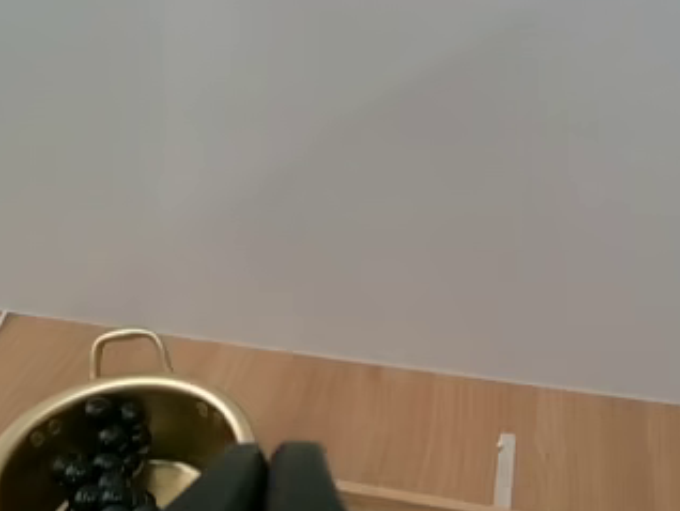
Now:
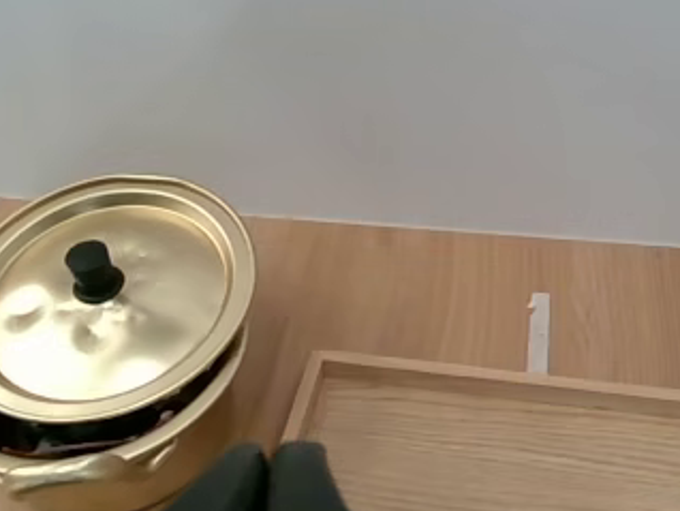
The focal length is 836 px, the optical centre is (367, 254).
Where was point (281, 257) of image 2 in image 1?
[280, 388]
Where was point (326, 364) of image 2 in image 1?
hidden
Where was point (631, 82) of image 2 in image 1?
[590, 259]
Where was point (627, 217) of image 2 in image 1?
[585, 370]
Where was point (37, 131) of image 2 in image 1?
[71, 262]
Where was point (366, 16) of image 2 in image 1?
[370, 191]
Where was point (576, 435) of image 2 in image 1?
out of view
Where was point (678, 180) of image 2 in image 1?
[629, 342]
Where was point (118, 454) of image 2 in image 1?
out of view
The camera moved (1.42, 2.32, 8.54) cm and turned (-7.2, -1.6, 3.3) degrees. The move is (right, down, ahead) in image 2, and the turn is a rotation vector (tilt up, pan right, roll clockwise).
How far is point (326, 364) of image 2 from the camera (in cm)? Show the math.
Match in image 1: hidden, so can't triangulate
Depth by eye ≈ 48.5 cm
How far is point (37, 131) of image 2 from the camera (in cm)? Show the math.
Match in image 1: (71, 262)
Lens distortion: small
With the camera's turn undone = (71, 262) rotated by (7.2, 1.6, -3.3) degrees = (93, 173)
Parallax in x = 93 − 37 = 56 px
Pixels from centre = 93 − 367 = -274 px
Depth = (focal length × move right − pixels from centre × move ahead) ÷ parallax = (836 × 1.42 − (-274) × 8.54) ÷ 56 = (1187.12 − (-2339.96)) ÷ 56 = 3527.08 ÷ 56 = 63.0 cm
